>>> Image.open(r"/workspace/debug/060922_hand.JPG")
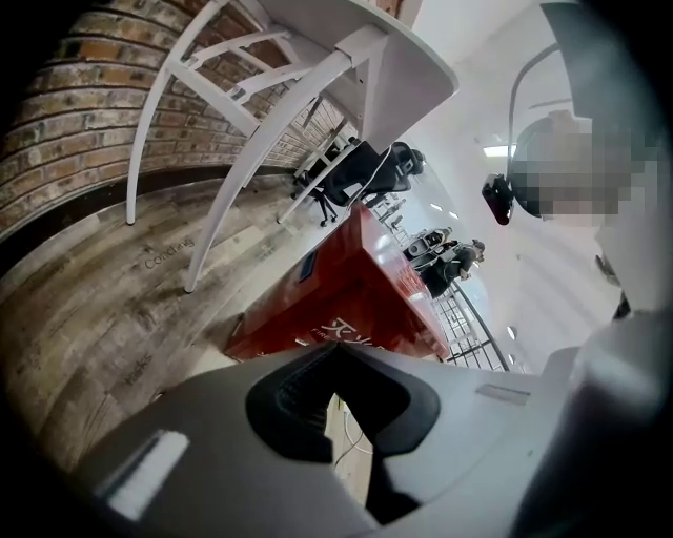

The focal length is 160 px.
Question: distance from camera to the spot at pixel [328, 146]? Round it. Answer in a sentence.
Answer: The camera sees the spot at pixel [328, 146] at a depth of 73 cm.

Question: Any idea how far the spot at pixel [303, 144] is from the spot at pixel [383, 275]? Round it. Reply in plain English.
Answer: Straight-line distance, the spot at pixel [303, 144] to the spot at pixel [383, 275]: 173 cm.

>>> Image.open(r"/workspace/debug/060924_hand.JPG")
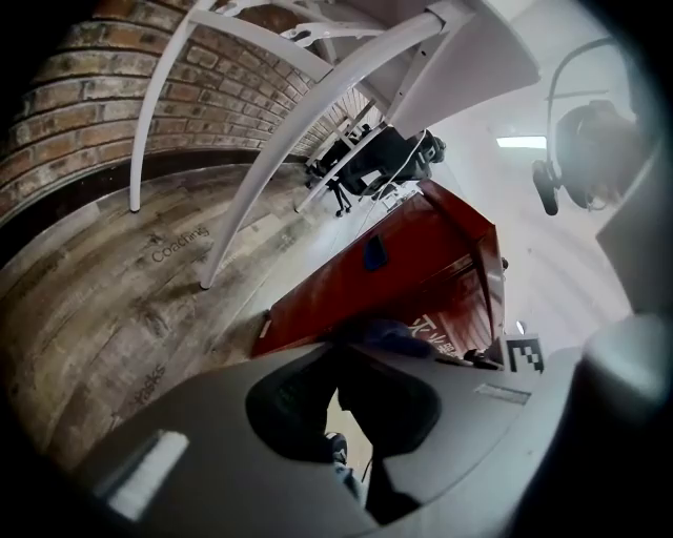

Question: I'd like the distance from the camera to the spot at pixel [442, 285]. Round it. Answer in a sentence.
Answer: The spot at pixel [442, 285] lies at roughly 15 cm from the camera.

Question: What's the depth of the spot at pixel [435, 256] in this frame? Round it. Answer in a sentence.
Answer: Along the camera's viewing axis, the spot at pixel [435, 256] is 15 cm out.

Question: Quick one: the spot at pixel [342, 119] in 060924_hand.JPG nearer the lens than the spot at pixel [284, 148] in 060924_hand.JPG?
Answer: no

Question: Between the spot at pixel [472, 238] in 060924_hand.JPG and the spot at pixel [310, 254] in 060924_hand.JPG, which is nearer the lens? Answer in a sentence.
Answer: The spot at pixel [310, 254] in 060924_hand.JPG and the spot at pixel [472, 238] in 060924_hand.JPG differ in depth, and the closer of them is the spot at pixel [472, 238] in 060924_hand.JPG.

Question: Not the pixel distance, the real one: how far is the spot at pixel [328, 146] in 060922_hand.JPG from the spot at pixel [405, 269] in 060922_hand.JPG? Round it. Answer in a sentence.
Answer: The real-world distance between the spot at pixel [328, 146] in 060922_hand.JPG and the spot at pixel [405, 269] in 060922_hand.JPG is approximately 81 cm.

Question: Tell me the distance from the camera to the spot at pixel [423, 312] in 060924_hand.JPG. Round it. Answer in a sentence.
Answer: In camera coordinates, the spot at pixel [423, 312] in 060924_hand.JPG has a depth of 18 cm.

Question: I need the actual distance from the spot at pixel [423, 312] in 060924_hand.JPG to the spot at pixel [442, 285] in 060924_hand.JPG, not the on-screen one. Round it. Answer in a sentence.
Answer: Measured point to point, the spot at pixel [423, 312] in 060924_hand.JPG and the spot at pixel [442, 285] in 060924_hand.JPG are 5 cm apart.

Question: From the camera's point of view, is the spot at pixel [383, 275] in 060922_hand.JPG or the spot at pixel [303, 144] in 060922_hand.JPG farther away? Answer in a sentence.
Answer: Between the spot at pixel [303, 144] in 060922_hand.JPG and the spot at pixel [383, 275] in 060922_hand.JPG, the object deeper in the scene is the spot at pixel [303, 144] in 060922_hand.JPG.

